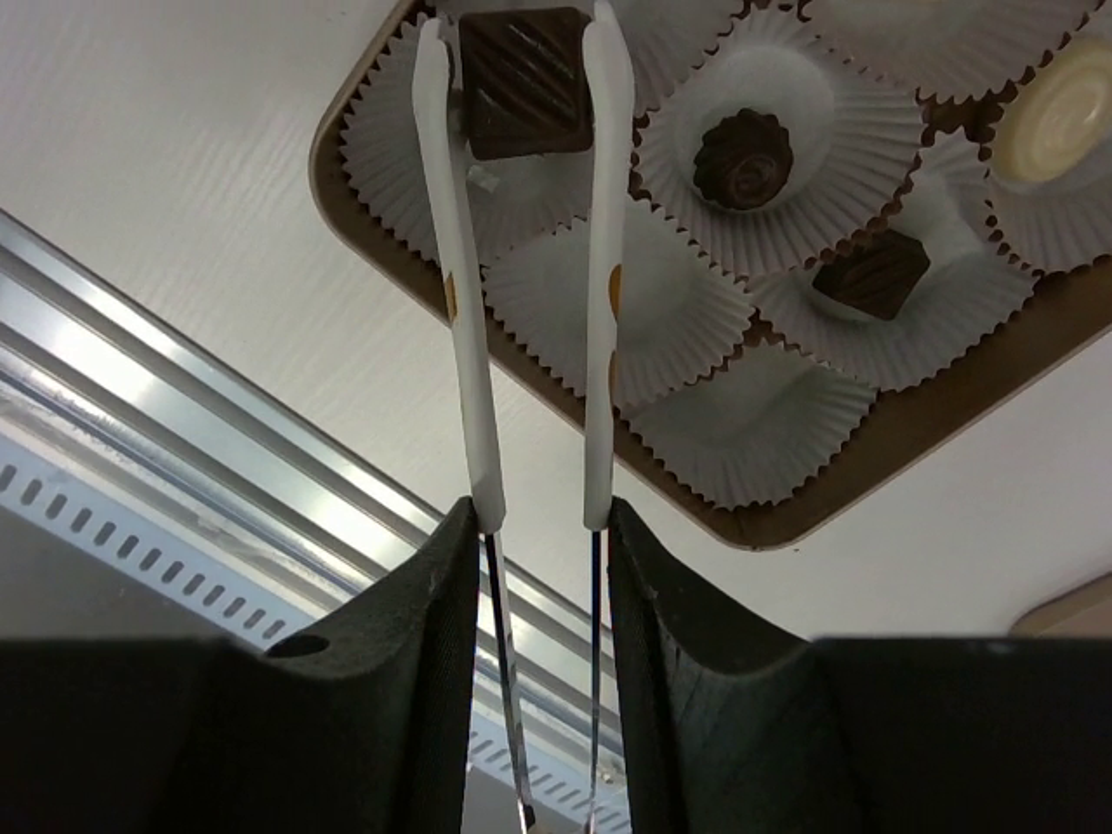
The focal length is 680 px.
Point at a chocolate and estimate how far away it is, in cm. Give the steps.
Location: (527, 94)
Endpoints: (463, 86), (586, 81)
Span in the image = sqrt((586 - 463)^2 + (86 - 81)^2) = 123 px
True span ≈ 2.3 cm
Depth = focal length * true span / span in the image = 680 * 2.3 / 123 = 12.7 cm
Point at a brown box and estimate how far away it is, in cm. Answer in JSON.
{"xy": [1067, 313], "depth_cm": 18.9}
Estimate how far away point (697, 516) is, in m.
0.22
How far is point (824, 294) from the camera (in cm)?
22.1
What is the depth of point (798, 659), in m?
0.04
